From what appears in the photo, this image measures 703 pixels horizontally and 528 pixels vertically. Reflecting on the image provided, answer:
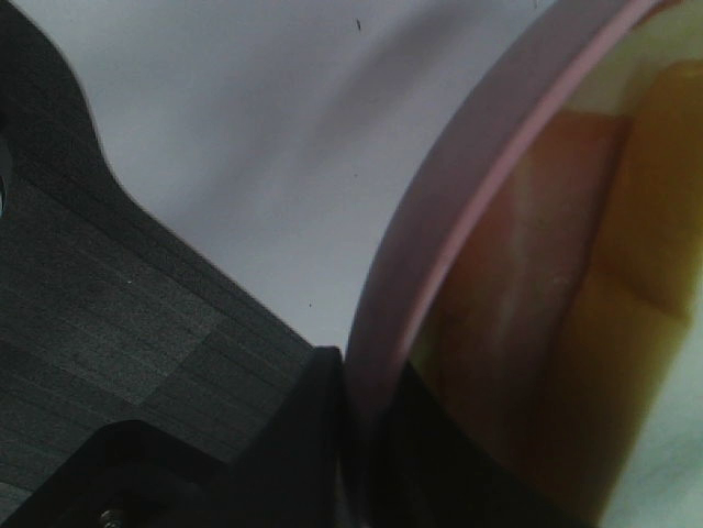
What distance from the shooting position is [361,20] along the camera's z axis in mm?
219

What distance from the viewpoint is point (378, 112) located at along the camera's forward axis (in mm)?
238

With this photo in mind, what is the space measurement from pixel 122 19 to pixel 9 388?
1113 mm

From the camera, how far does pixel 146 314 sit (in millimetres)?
1119

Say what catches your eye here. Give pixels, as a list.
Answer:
- pink plate (439, 231)

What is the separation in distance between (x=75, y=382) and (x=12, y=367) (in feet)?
0.389

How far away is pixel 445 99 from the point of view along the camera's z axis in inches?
9.79

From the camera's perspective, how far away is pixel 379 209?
25.9 centimetres

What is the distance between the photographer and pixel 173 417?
49.91 inches

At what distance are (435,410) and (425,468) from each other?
0.017 metres

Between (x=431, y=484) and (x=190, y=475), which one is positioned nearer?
(x=431, y=484)

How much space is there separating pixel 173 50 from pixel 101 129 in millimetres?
38

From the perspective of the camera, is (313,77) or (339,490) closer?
(339,490)

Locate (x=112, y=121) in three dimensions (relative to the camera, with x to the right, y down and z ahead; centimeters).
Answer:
(-8.6, -4.4, 20.0)

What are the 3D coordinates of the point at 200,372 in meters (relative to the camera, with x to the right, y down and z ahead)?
(-0.338, 0.291, 1.238)

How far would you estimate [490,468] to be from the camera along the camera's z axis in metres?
0.072

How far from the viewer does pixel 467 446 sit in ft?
0.256
